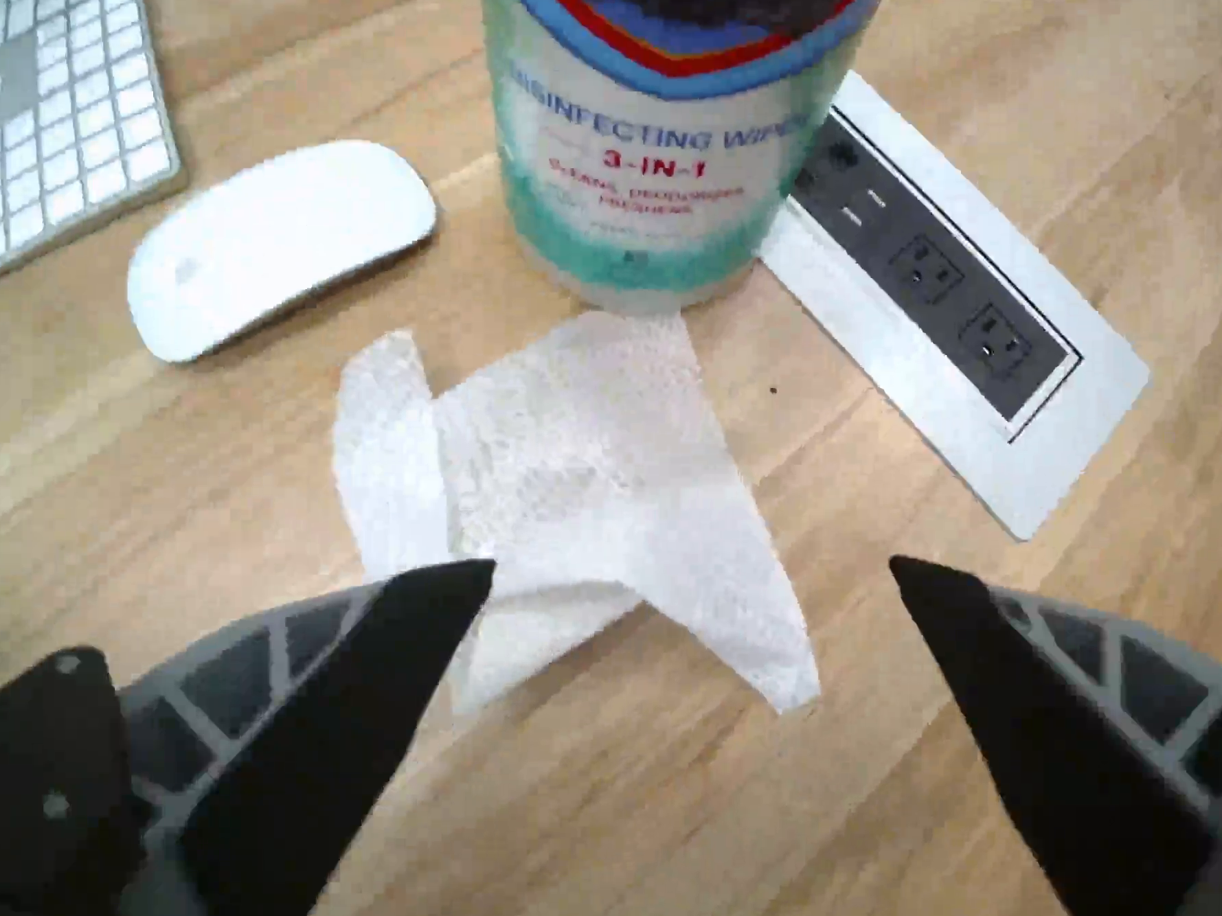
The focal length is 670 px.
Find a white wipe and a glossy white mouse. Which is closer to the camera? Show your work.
White wipe: at (589, 474), depth ~ 19.8 cm
Glossy white mouse: at (314, 213), depth ~ 22.5 cm
Depths: 19.8 < 22.5
Closer: white wipe
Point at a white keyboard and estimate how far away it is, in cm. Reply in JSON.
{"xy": [58, 133], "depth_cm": 22.4}
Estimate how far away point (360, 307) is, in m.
0.231
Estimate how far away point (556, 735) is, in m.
0.193
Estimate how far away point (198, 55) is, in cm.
25.9
